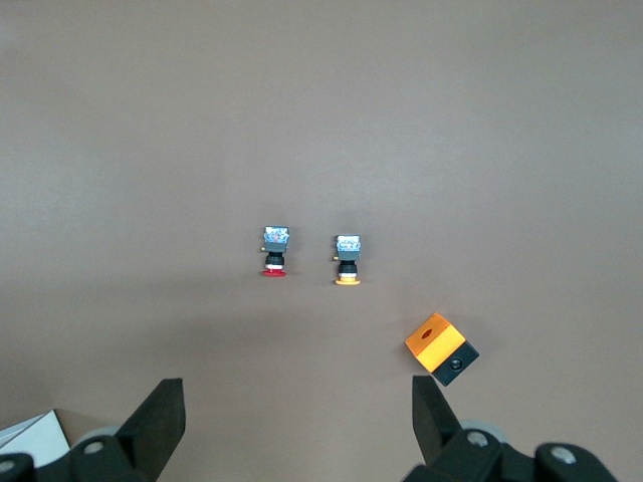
**Would a ruler show the orange block at (436, 338) as wider than 0.04m? (yes/no)**
yes

